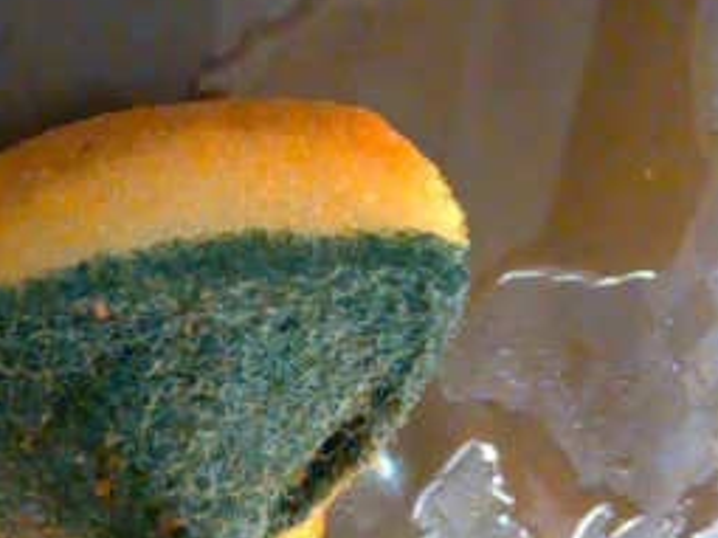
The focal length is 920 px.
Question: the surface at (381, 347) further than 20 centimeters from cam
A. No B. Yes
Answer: A

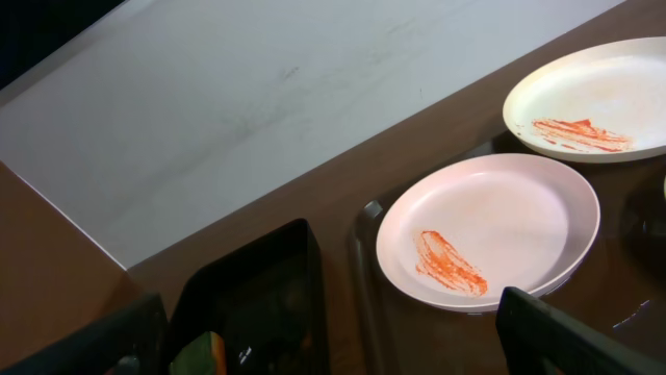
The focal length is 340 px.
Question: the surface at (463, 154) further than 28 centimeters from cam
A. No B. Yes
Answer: B

